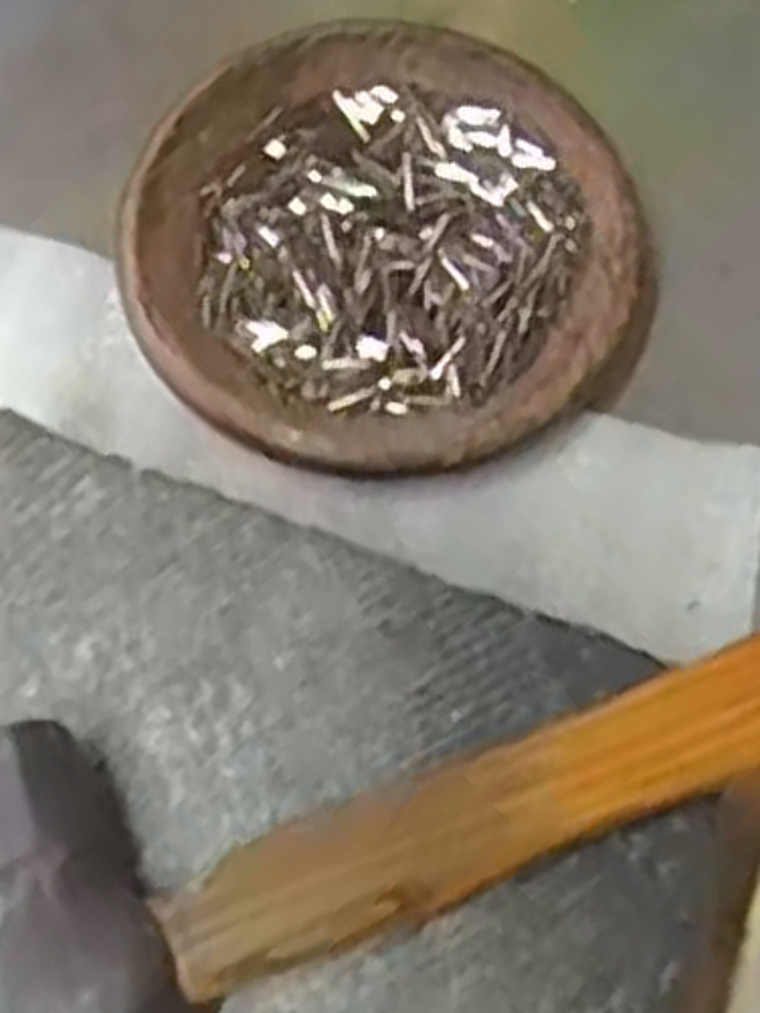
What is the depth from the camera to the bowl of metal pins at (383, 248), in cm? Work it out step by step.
Opposite edges: (114, 255), (654, 259)
Actual size across the view ≈ 12.0 cm
Size in pixels = √((654 - 114)² + (259 - 255)²) = 540 px
Focal length ≈ 1510 px
Distance = focal length · actual size / size in pixels = 1510 · 12.0 / 540 = 33.6 cm
